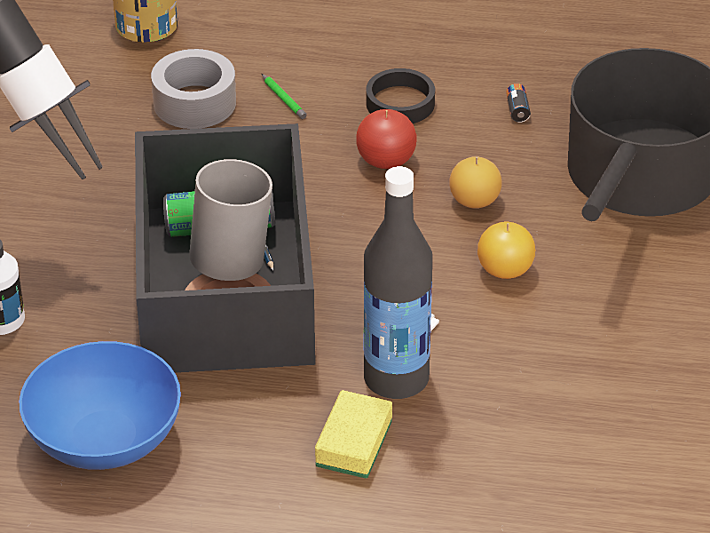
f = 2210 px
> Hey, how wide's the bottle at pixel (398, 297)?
A grasp on the bottle at pixel (398, 297) requires a jaw opening of about 7 cm.
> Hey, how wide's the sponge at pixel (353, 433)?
A grasp on the sponge at pixel (353, 433) requires a jaw opening of about 7 cm.
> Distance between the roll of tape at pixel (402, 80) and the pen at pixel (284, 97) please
Taking depth into account, the roll of tape at pixel (402, 80) and the pen at pixel (284, 97) are 16 cm apart.
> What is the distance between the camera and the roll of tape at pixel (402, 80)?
The roll of tape at pixel (402, 80) lies at roughly 296 cm from the camera.
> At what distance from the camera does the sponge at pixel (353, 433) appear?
The depth at the sponge at pixel (353, 433) is 245 cm.
